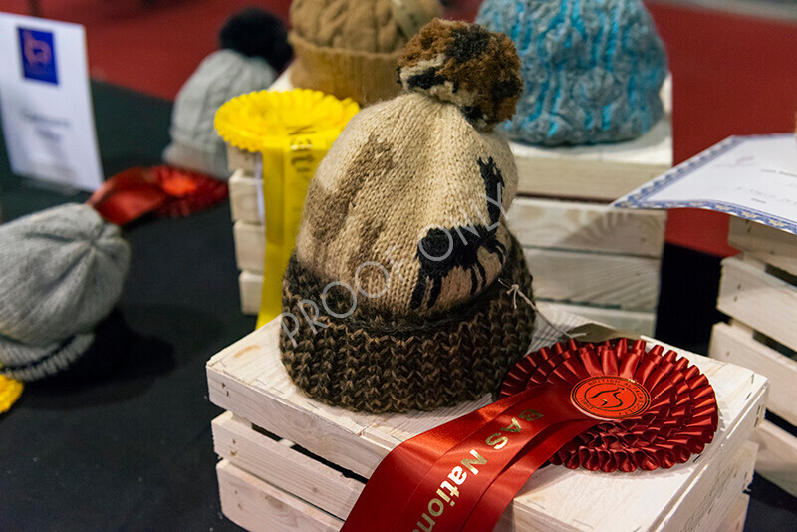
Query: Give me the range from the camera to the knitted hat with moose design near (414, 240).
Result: 885 millimetres
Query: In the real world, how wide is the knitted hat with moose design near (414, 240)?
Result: 168 millimetres
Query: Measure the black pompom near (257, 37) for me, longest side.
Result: 92 millimetres
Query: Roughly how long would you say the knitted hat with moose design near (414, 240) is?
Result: 293 millimetres
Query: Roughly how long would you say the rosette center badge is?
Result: 61 millimetres
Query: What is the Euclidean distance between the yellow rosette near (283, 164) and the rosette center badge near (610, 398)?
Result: 384 millimetres
